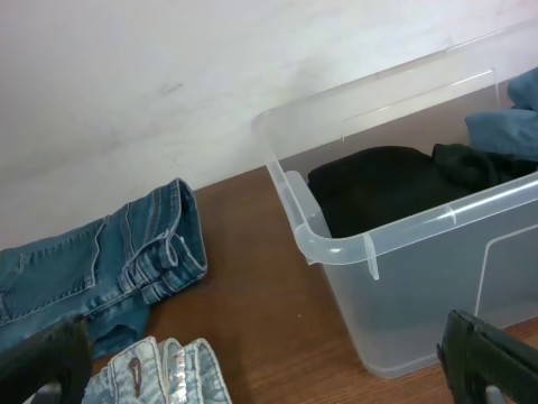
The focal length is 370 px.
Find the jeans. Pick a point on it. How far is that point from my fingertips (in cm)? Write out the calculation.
Where the fingertips would meet: pixel (266, 332), depth: about 9.5 cm
Jeans: pixel (165, 374), depth: about 25.9 cm
Forward = object depth - fingertip depth = 25.9 - 9.5 = 16.4 cm
Right of the fingertips: about -7.4 cm
Down from the fingertips: about 8.8 cm
Total distance = sqrt(forward^2 + right^2 + down^2) = sqrt(16.4^2 + (-7.4)^2 + 8.8^2) = 20.0 cm
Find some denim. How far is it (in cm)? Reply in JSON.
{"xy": [95, 273], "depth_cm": 40.7}
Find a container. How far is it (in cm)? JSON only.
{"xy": [513, 251], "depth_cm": 20.8}
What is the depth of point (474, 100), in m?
0.434
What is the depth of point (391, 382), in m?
0.253
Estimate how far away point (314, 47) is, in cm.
56.3
